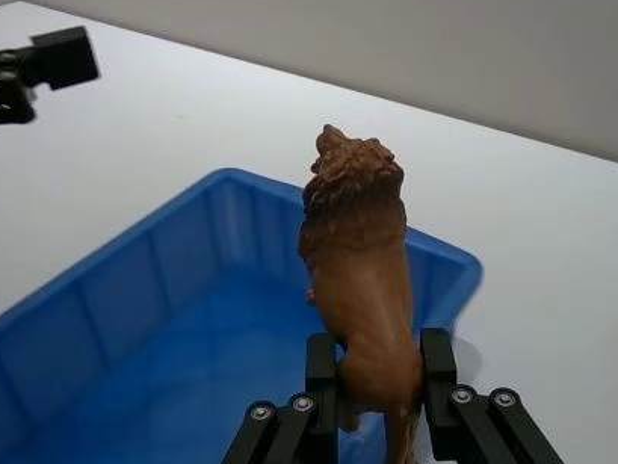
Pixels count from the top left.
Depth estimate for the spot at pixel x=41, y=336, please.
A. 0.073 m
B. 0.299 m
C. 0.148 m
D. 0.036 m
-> B
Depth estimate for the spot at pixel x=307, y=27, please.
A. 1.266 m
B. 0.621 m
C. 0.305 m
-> B
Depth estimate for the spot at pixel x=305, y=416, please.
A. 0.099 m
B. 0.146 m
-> B
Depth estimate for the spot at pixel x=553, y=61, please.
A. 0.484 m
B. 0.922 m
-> A
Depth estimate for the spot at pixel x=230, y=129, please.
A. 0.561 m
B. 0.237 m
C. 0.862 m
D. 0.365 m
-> A
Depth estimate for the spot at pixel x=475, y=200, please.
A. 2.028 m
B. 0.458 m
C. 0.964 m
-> B
